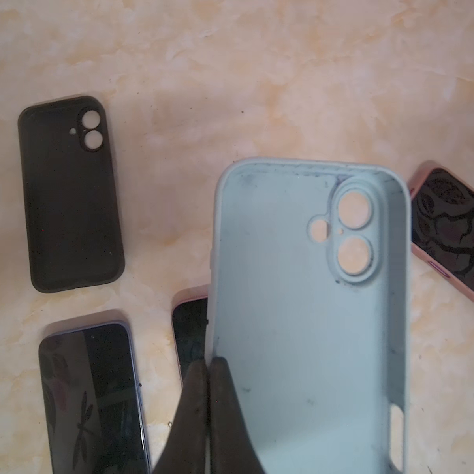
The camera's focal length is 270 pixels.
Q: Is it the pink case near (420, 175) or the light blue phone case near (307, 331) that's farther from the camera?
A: the pink case
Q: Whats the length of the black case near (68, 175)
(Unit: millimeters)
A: about 151 mm
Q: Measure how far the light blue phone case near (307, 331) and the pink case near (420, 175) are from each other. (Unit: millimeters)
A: about 221 mm
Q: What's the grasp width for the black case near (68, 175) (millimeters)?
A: about 75 mm
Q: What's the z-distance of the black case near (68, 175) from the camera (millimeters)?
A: about 227 mm
